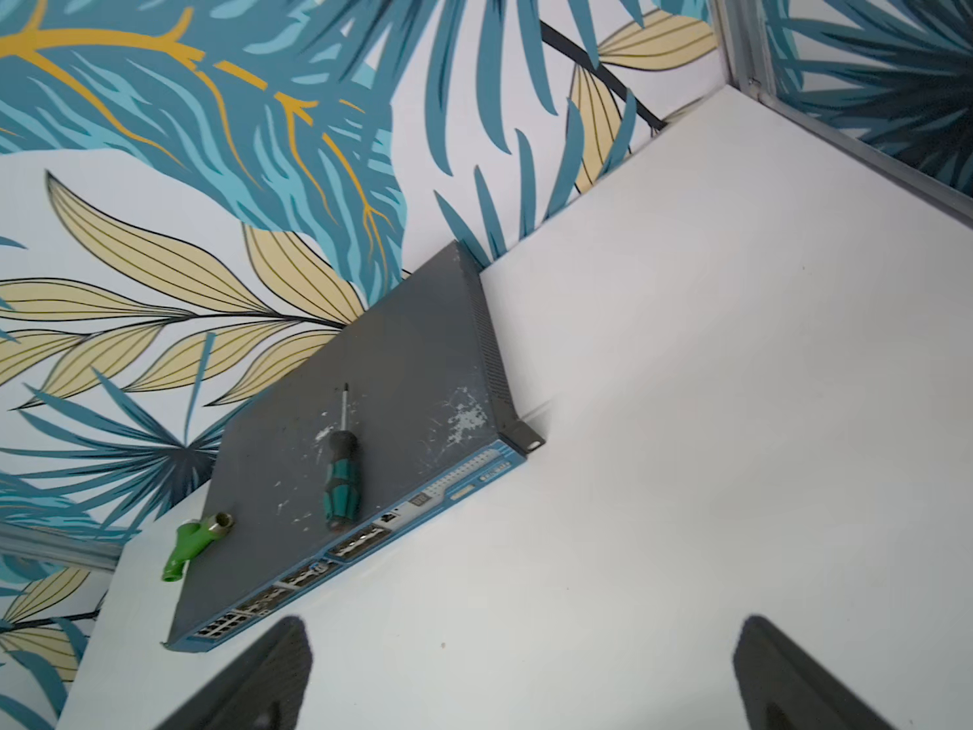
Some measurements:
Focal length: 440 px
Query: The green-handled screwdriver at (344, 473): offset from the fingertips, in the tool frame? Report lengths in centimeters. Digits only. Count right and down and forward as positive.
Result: (-16, 16, 26)
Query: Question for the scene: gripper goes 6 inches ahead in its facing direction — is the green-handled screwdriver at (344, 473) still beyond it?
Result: yes
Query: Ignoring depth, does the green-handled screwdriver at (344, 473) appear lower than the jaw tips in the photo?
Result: no
